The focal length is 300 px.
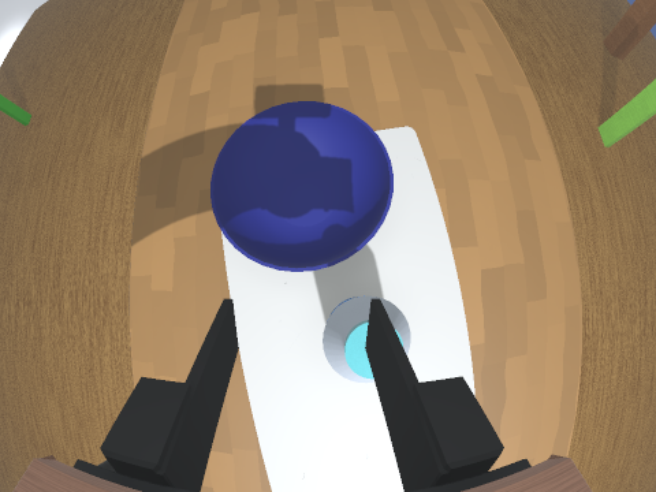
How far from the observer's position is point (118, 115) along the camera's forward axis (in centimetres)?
142.0

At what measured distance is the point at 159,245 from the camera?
0.959 ft

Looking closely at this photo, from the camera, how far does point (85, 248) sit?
4.191 feet

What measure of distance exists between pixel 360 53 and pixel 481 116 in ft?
0.548

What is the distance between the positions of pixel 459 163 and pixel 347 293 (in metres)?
0.181

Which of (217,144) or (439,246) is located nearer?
(439,246)

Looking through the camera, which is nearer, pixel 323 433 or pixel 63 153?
pixel 323 433

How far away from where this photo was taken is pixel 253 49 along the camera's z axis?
0.335m

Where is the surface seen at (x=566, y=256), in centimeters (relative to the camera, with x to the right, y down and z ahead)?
(27.5, 1.2, 27.4)

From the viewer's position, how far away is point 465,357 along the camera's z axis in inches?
10.24

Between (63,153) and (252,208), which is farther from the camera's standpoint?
(63,153)

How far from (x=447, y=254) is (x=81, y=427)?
79.04 inches

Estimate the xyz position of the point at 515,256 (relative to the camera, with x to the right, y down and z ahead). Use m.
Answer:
(0.198, 0.011, 0.277)

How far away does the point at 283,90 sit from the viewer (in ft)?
1.048

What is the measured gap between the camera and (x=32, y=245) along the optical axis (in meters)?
1.301

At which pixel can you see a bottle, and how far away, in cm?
[357, 336], 14.6 cm

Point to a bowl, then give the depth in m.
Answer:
(301, 186), 0.291 m

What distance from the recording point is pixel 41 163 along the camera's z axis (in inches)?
55.54

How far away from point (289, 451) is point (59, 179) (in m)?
2.123
